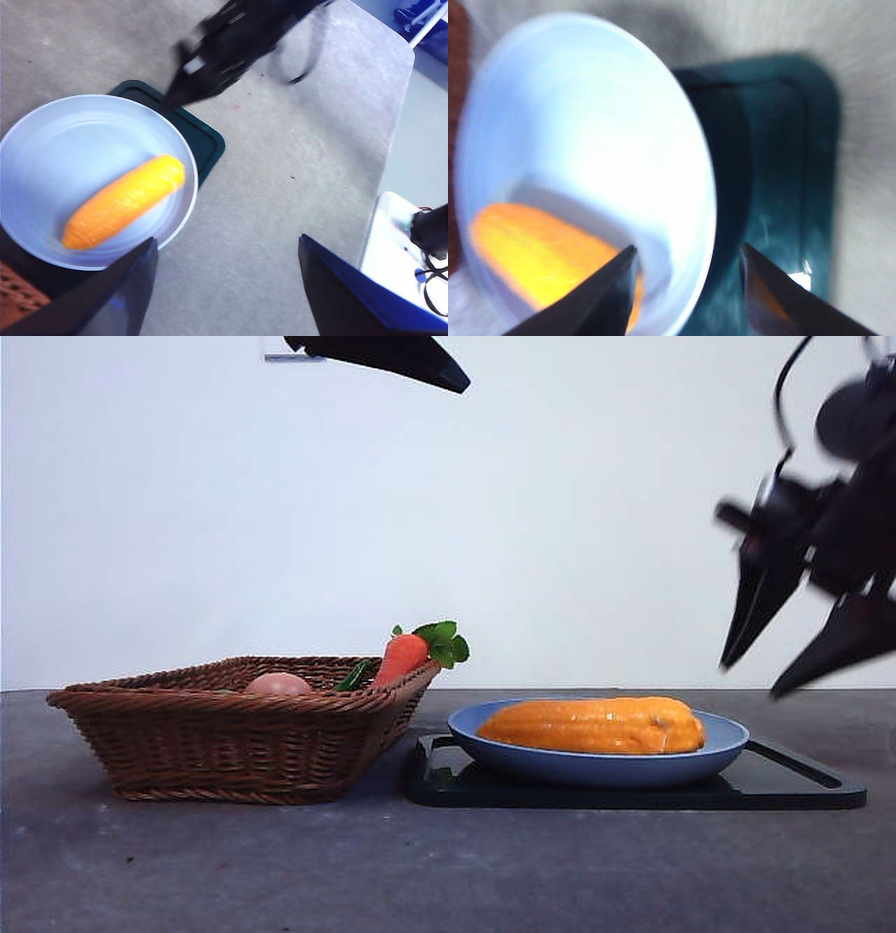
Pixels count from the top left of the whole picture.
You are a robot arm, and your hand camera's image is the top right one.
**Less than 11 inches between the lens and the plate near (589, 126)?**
yep

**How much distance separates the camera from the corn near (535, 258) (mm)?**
194 millimeters

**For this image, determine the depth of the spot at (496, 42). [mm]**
282 millimeters

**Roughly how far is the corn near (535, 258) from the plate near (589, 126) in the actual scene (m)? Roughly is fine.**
0.08 meters

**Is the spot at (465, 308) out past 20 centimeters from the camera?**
yep

